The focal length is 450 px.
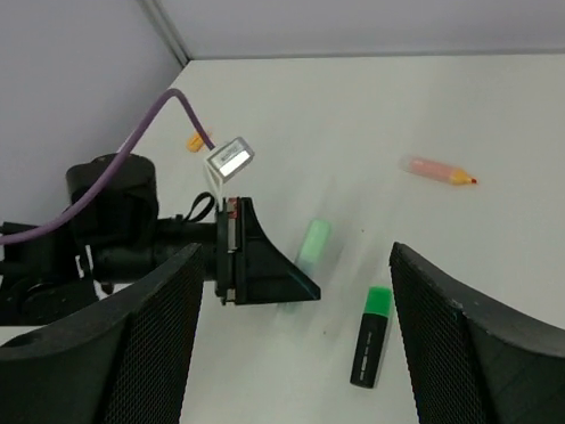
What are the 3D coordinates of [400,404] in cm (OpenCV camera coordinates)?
(11.3, 18.4, 42.9)

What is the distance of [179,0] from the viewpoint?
2.958 ft

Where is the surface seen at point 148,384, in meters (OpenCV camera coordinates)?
(-0.029, 0.038, 0.099)

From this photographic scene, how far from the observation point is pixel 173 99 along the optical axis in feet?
3.01

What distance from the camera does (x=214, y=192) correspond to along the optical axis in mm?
430

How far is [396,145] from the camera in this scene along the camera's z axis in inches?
24.66

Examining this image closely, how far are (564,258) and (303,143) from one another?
0.39 meters

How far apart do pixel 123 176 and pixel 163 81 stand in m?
0.71

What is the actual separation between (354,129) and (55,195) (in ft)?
1.87

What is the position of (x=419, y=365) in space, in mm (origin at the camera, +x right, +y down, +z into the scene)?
(35, 39, 114)

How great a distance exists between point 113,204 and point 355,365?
0.920ft

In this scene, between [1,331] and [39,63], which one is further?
[39,63]

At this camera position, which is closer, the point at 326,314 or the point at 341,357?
the point at 341,357

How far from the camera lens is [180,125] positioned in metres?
0.85

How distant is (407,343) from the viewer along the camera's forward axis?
0.13 metres

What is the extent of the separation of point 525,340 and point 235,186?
2.083 feet

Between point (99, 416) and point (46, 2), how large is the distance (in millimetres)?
884

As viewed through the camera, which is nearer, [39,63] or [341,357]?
[341,357]

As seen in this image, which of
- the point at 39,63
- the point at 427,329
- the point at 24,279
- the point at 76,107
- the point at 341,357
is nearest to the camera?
the point at 427,329

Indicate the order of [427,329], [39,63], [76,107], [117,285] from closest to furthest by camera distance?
[427,329] → [117,285] → [39,63] → [76,107]

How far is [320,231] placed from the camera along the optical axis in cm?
58.0

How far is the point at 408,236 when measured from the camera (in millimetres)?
532

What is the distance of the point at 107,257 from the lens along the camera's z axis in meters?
0.39
